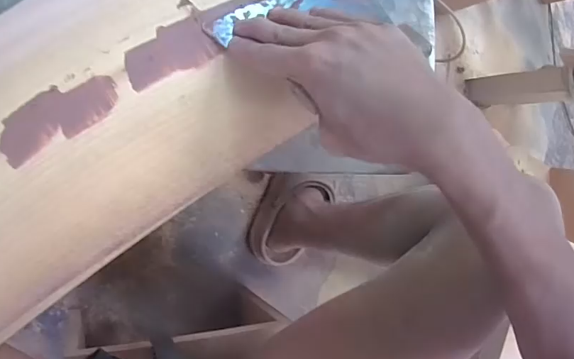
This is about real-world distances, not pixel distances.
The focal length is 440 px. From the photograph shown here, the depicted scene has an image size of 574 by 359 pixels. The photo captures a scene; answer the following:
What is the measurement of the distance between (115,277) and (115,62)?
0.454 metres

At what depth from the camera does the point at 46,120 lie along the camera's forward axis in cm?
26.2

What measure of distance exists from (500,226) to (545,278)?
48 mm

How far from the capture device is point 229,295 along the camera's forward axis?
2.304 ft

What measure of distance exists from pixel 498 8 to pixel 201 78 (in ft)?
3.331

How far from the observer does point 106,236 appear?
280 millimetres

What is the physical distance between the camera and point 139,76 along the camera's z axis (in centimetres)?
29.1

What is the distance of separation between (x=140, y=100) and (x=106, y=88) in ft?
0.084

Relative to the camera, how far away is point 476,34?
37.74 inches

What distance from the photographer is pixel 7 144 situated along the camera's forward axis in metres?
0.249

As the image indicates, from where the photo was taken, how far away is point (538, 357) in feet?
0.828

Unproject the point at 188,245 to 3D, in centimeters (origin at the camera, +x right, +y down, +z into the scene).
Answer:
(-15.9, 10.4, 68.9)

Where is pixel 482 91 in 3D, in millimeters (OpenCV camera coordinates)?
(433, -209, 894)

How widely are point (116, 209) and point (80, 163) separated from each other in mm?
41

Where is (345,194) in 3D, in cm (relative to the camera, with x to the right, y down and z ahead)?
(10.7, 2.7, 79.9)

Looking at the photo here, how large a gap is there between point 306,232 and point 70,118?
41.0 centimetres

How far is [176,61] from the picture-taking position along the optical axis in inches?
11.85

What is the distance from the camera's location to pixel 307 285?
780mm
